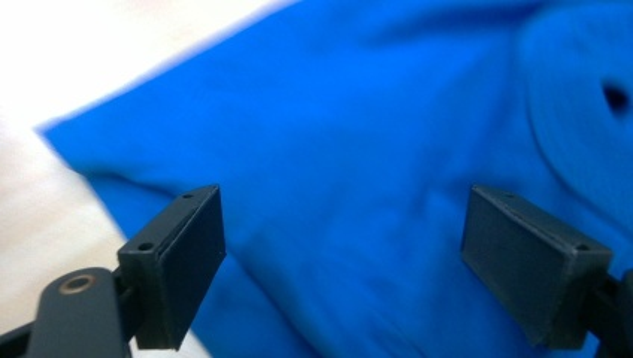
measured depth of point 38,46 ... 7.9 in
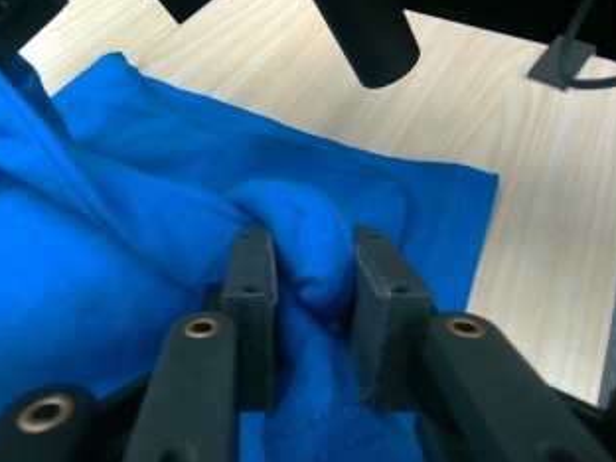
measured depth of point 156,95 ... 8.8 in
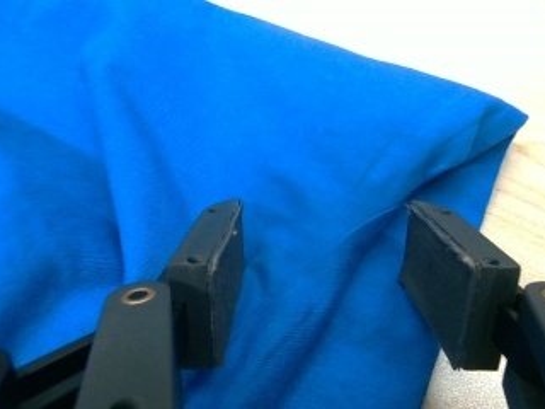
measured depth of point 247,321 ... 3.5 in
